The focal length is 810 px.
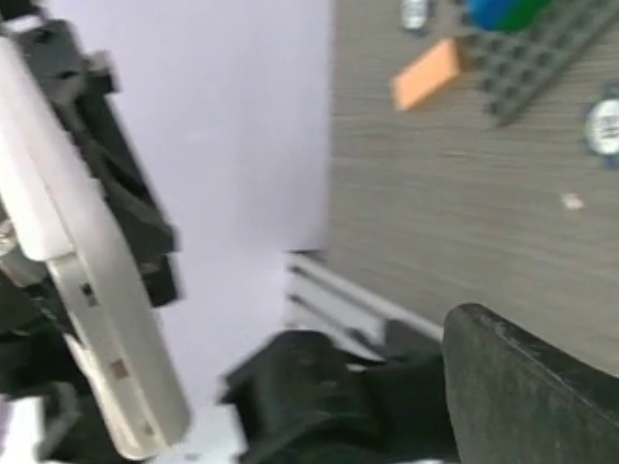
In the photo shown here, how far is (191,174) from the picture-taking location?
0.755 m

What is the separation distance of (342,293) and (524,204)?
0.879 ft

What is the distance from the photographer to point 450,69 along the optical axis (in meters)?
0.514

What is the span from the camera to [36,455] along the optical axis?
397 mm

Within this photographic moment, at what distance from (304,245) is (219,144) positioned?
136mm

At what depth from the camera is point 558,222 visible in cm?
44.8

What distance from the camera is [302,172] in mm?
796

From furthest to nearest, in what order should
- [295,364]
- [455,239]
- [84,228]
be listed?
1. [455,239]
2. [295,364]
3. [84,228]

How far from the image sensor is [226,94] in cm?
75.2

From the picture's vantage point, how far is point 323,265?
0.762 m

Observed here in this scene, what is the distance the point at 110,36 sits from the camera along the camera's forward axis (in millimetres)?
702

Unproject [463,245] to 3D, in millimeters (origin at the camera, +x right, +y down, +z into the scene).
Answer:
(98, 8, 534)

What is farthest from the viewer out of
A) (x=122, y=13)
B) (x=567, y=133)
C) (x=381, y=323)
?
(x=122, y=13)

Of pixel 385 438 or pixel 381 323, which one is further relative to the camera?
pixel 381 323

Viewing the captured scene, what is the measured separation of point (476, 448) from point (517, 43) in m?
0.359

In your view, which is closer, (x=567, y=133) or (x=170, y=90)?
(x=567, y=133)

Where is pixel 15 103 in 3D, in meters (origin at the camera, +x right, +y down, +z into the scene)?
(-0.066, -0.029, 0.175)

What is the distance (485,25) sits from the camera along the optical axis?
437mm

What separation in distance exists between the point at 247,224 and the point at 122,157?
1.677 feet

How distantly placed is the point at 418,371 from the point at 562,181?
14.8cm

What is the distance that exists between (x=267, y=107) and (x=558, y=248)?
0.386 metres

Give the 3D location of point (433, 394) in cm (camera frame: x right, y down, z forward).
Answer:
(7.4, 9.9, 50.2)

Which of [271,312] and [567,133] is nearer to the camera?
[567,133]
